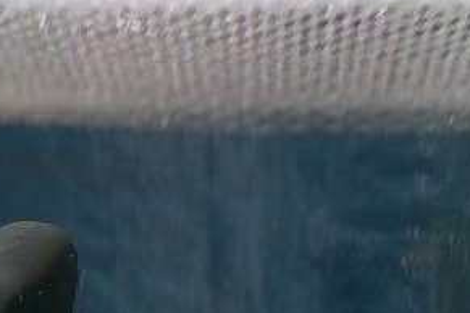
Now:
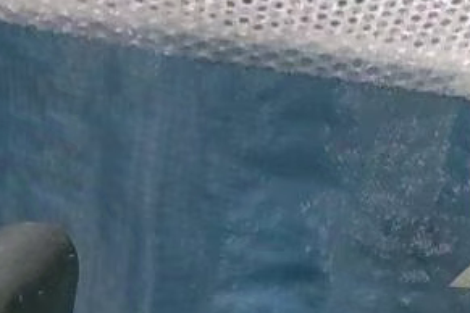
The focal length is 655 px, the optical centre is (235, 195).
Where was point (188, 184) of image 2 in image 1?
[294, 254]
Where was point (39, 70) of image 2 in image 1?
[139, 165]
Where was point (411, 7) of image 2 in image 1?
out of view
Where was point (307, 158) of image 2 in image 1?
[409, 212]
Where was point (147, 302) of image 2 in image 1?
out of view
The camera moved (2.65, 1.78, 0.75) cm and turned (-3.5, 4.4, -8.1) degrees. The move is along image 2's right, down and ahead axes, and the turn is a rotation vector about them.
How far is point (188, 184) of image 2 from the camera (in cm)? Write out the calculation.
Match in image 1: (294, 254)
Lens distortion: small
Without the rotation = (294, 254) rotated by (3.5, -4.4, 8.1) degrees = (238, 218)
Parallax in x = 238 − 188 = 50 px
Pixels from centre = 238 − 235 = 3 px
Depth = (focal length × move right − pixels from centre × move ahead) / parallax = (655 × 2.65 − 3 × 0.75) / 50 = (1735.75 − 2.25) / 50 = 1733.5 / 50 = 34.7 cm
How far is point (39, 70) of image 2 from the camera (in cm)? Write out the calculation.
Match in image 1: (139, 165)
Lens distortion: small
Without the rotation = (139, 165) rotated by (3.5, -4.4, 8.1) degrees = (95, 107)
Parallax in x = 95 − 39 = 56 px
Pixels from centre = 95 − 235 = -140 px
Depth = (focal length × move right − pixels from centre × move ahead) / parallax = (655 × 2.65 − (-140) × 0.75) / 56 = (1735.75 − (-105)) / 56 = 1840.75 / 56 = 32.9 cm
